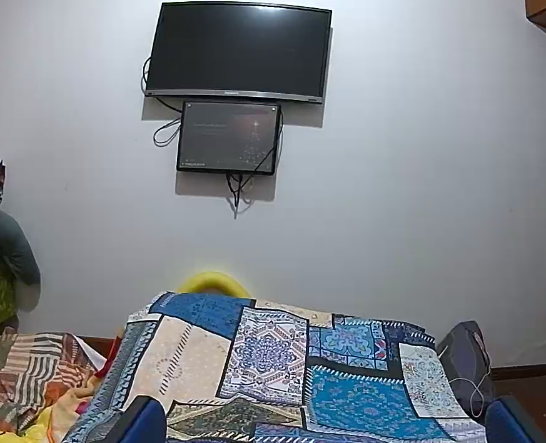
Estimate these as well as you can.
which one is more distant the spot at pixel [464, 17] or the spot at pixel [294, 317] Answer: the spot at pixel [464, 17]
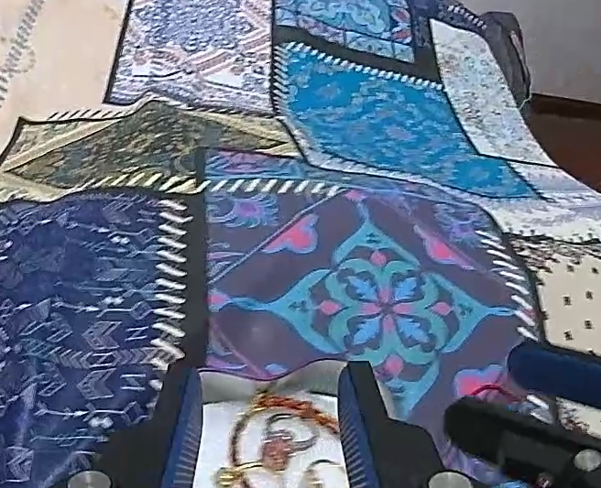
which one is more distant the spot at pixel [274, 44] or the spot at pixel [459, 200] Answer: the spot at pixel [274, 44]
